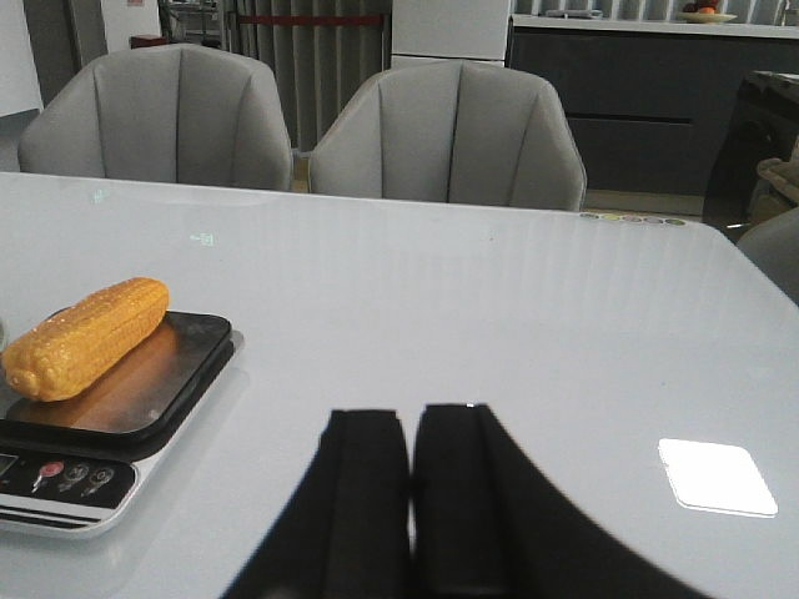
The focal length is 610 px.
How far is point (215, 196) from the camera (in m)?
0.87
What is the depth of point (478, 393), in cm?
45.9
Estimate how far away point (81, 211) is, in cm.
79.9
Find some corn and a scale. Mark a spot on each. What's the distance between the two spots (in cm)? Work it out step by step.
Corn: pixel (70, 350), depth ~ 36.0 cm
Scale: pixel (79, 456), depth ~ 34.8 cm
Difference in the image plane ~ 5.9 cm
Depth difference = 36.0 - 34.8 = 1.2 cm
Straight-line distance = sqrt(difference in the image plane**2 + depth difference**2) = sqrt(5.9**2 + 1.2**2) = 6.0 cm
